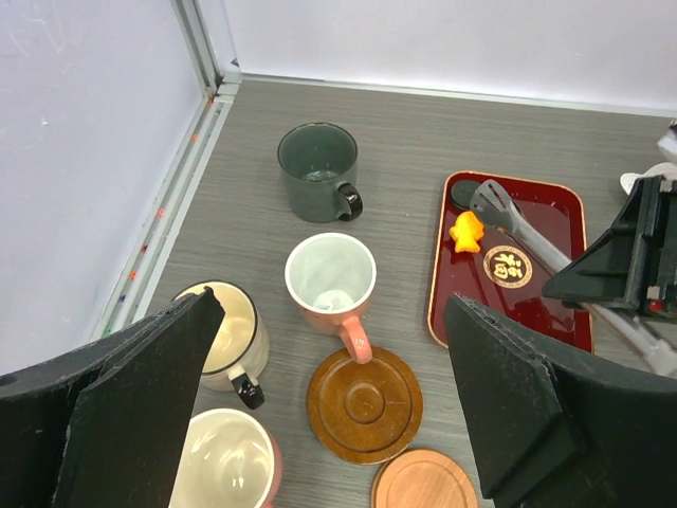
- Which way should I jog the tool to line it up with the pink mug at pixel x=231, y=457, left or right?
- left
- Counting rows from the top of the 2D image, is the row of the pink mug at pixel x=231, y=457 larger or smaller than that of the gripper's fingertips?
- larger
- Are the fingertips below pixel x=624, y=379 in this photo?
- no
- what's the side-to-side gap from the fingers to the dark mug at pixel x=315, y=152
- left 0.9 inches
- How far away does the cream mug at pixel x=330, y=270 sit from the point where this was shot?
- about 16.9 inches
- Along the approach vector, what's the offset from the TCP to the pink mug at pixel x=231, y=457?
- about 0.7 inches
